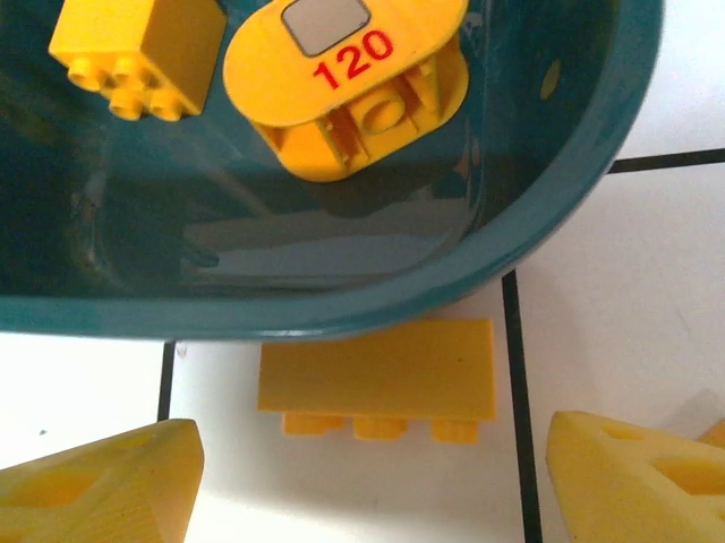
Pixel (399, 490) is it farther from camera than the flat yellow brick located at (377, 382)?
yep
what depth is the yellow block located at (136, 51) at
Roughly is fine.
0.12 m from the camera.
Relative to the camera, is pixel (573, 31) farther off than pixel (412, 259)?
nope
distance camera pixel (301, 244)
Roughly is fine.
Pixel (301, 244) sits about 0.13 m away.
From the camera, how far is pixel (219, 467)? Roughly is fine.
About 0.12 m.
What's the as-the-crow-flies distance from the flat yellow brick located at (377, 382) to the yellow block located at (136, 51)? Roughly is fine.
About 0.11 m, straight-line.
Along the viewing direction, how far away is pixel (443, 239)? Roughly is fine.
Roughly 0.12 m.
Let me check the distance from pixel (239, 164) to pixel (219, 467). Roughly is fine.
They're about 0.09 m apart.
